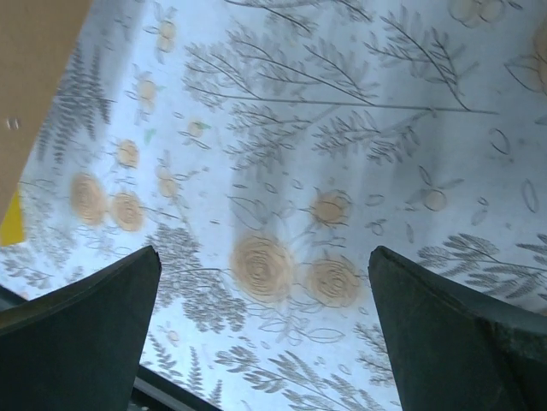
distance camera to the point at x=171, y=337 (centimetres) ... 25
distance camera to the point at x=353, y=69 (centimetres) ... 17
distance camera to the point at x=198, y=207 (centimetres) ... 22
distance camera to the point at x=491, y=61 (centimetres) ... 15
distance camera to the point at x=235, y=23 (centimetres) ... 19
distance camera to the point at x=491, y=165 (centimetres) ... 15
